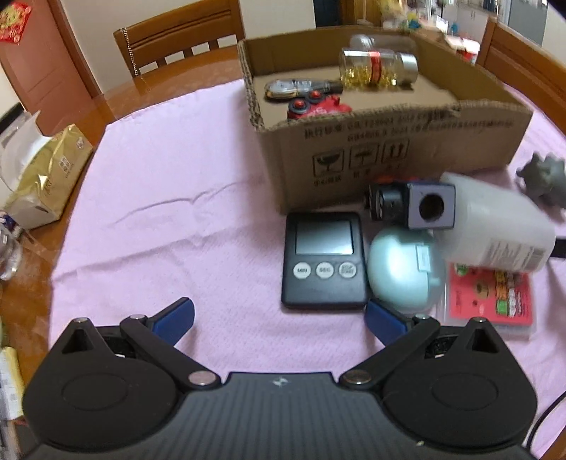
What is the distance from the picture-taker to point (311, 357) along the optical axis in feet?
0.458

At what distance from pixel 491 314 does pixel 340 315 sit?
103mm

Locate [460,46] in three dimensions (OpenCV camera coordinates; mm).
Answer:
(2015, -2145, 1823)

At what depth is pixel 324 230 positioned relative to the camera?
0.572 ft

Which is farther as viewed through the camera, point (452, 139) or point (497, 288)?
point (452, 139)

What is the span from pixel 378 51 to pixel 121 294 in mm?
358

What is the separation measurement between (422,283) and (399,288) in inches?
0.57

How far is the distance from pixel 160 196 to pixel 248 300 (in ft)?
0.437

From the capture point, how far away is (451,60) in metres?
0.216

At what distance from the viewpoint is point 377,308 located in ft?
0.404

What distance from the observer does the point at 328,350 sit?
141mm

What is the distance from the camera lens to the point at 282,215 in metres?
0.194

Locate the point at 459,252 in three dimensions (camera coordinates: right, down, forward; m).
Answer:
(0.103, 0.008, 0.126)

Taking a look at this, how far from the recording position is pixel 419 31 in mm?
2035

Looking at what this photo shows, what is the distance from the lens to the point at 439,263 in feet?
0.455

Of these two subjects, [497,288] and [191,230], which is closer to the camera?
[497,288]

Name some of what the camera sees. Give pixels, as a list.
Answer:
- brown wooden bench (32, 293)
- gold foil bag (46, 176)

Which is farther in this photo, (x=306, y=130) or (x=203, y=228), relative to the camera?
(x=203, y=228)
